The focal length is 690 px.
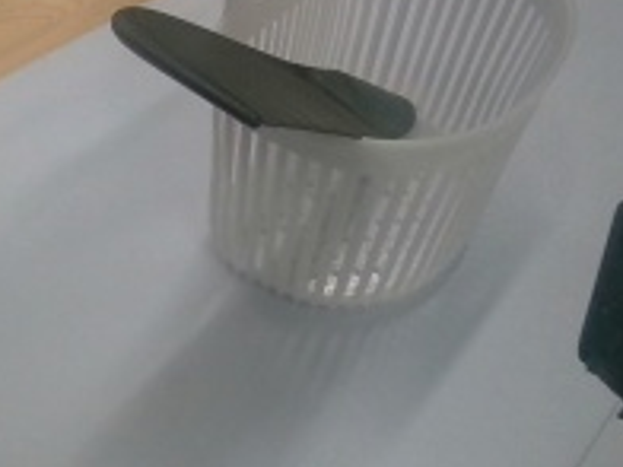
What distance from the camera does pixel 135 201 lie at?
0.951ft

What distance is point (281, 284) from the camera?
25.8 centimetres

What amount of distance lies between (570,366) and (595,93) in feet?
0.57

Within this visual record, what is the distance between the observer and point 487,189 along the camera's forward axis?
25.0 centimetres

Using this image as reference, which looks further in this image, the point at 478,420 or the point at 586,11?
the point at 586,11

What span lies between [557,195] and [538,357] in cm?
9.1

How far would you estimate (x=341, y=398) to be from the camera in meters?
0.24

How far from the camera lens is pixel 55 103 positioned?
1.061ft

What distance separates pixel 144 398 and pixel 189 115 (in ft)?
0.50

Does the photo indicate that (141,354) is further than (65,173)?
No

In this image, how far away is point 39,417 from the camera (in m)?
0.22

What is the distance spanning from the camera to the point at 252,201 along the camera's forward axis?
231 mm

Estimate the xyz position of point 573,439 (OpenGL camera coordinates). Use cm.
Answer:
(8.9, -7.1, -24.9)

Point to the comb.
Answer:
(262, 74)

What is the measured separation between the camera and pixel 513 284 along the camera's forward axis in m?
0.29

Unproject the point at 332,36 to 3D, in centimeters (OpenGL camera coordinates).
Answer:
(0.7, 8.0, -29.6)

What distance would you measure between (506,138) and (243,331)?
0.11 m

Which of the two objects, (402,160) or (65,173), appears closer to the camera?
(402,160)
